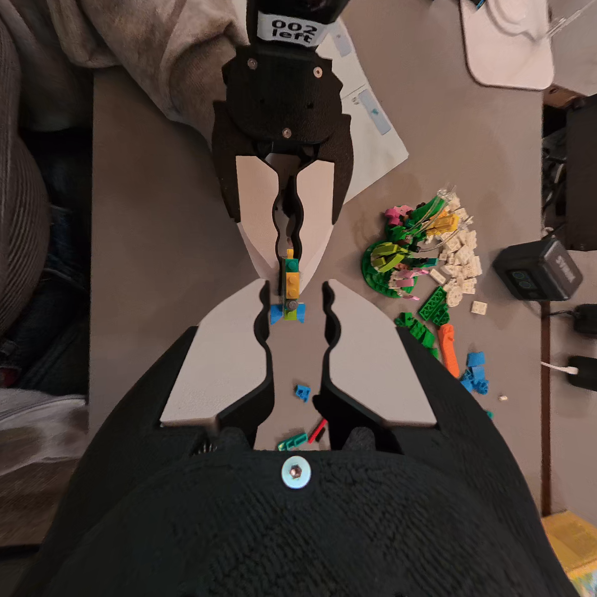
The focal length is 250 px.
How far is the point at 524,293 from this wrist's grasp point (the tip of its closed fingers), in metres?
0.371

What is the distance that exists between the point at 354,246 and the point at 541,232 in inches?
14.34

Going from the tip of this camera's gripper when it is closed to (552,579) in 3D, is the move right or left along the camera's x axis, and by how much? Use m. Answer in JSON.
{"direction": "right", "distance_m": 0.042}

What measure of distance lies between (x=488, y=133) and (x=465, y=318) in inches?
10.42

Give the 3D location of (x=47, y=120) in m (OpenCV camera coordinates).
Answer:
(-0.277, -0.197, 0.276)

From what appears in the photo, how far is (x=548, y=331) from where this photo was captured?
0.389 metres

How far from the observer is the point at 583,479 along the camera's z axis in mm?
408

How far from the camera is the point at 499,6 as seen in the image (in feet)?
1.133

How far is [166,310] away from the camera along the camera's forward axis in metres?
0.241

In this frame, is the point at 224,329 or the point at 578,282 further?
the point at 578,282

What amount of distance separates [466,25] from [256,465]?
0.547 m

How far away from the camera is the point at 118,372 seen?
0.228 m

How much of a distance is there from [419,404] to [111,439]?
77 mm

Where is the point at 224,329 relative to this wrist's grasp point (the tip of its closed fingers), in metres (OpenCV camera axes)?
(-0.027, 0.020, -0.053)

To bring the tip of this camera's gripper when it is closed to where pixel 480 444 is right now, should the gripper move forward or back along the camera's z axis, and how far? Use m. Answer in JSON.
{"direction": "back", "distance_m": 0.086}

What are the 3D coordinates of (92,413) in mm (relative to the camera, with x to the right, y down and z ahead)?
(-183, 103, 223)

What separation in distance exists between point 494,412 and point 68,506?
1.516 ft

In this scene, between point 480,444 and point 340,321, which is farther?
point 340,321

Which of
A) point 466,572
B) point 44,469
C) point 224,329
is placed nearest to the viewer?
point 466,572

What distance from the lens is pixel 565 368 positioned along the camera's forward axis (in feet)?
1.250

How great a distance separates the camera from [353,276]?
0.296m

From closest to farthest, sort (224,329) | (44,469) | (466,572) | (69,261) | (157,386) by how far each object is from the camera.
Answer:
(466,572), (157,386), (224,329), (69,261), (44,469)

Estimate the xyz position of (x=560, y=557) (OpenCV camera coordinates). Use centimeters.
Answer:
(33.4, 33.2, 32.0)

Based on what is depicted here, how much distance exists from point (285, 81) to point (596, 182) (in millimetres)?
553

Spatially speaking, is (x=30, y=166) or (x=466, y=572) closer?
(x=466, y=572)

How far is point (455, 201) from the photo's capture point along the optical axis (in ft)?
1.079

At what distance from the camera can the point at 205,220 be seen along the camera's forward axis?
25.1 cm
